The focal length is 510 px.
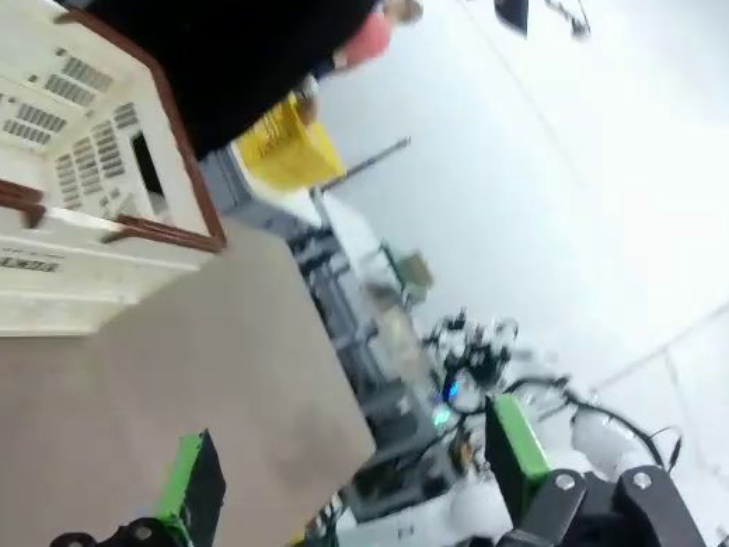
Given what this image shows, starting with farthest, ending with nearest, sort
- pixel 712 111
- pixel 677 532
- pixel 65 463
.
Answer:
pixel 712 111 > pixel 65 463 > pixel 677 532

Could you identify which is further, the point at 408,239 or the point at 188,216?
the point at 408,239

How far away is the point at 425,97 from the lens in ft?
13.436

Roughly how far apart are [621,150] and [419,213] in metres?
1.785

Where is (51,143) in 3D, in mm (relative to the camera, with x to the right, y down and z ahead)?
(-387, -163, 534)

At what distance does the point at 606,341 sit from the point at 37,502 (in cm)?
431.8

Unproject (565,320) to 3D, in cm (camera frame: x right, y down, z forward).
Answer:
(169.2, 39.2, 403.9)

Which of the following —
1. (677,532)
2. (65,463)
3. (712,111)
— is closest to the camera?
(677,532)

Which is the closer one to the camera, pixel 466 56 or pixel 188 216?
pixel 188 216

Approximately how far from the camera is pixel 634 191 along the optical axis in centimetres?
372.2

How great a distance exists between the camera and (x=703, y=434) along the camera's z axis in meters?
3.790

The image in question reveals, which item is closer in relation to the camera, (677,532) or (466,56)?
(677,532)

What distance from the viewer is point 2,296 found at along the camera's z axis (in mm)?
336

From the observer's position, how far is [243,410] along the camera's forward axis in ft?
3.027

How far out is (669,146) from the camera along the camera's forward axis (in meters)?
3.576

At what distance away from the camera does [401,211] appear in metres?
4.266

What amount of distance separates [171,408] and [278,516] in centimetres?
30.6

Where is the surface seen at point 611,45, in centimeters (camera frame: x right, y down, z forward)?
(207.4, -185.8, 357.7)

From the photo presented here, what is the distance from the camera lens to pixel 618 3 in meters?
3.486

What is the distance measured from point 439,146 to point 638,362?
2517mm

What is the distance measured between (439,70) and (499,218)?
4.380 feet

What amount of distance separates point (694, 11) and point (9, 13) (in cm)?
476.3

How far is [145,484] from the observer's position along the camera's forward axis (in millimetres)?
546
